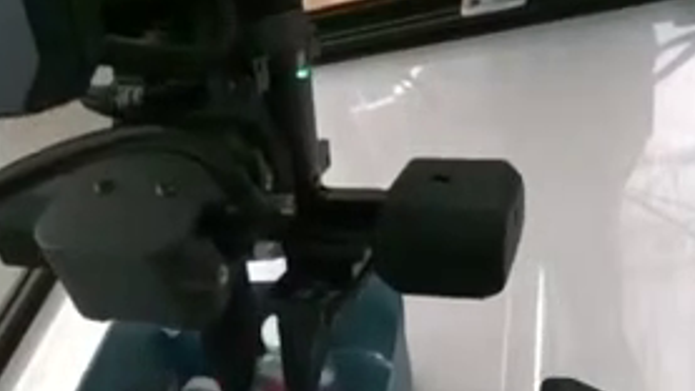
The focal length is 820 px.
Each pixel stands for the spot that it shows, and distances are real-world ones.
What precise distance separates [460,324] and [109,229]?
25.8cm

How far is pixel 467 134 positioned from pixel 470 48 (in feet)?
0.352

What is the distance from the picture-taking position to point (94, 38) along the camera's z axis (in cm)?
18.2

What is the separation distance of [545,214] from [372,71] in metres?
0.235

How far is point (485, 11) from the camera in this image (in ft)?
2.100

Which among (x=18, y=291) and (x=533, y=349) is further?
(x=18, y=291)

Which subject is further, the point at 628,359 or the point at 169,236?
the point at 628,359

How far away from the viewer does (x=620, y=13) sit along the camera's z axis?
0.608m

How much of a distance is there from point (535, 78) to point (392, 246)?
37.0cm

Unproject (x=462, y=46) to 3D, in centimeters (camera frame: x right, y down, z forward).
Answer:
(8.7, -11.3, 64.6)

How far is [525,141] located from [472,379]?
18.8cm

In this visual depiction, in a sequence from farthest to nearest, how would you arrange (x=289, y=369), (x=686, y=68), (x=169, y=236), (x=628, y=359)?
(x=686, y=68) > (x=628, y=359) > (x=289, y=369) > (x=169, y=236)

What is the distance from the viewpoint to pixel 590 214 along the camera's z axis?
464mm

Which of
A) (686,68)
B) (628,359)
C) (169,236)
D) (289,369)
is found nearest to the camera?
(169,236)

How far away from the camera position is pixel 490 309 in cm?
43.1

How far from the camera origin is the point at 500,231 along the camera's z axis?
0.776 ft

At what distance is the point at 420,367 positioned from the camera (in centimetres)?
41.7

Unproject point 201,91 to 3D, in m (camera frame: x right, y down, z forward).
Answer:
(-0.043, -0.030, 0.241)

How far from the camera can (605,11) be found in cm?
61.7

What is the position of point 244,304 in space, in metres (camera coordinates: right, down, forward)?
(-0.041, 0.043, 0.313)

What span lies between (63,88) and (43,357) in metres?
0.389

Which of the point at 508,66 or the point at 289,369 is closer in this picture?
the point at 289,369

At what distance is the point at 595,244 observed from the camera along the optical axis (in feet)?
1.463
